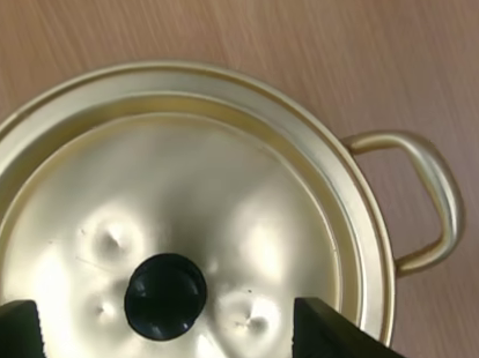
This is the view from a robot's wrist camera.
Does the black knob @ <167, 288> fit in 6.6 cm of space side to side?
yep
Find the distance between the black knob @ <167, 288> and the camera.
15 cm
